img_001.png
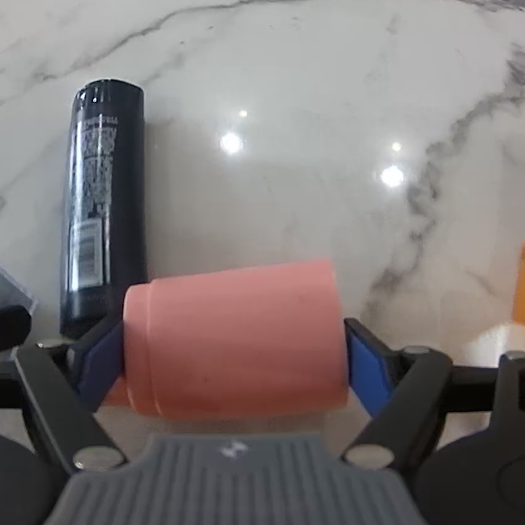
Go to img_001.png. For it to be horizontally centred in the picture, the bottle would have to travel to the right.
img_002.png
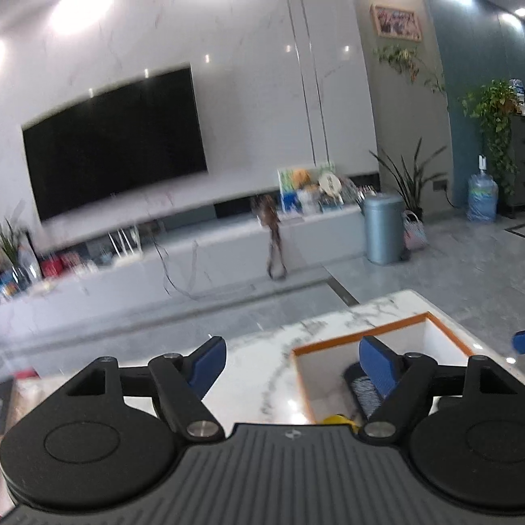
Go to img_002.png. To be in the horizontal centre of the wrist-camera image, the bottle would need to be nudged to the left.
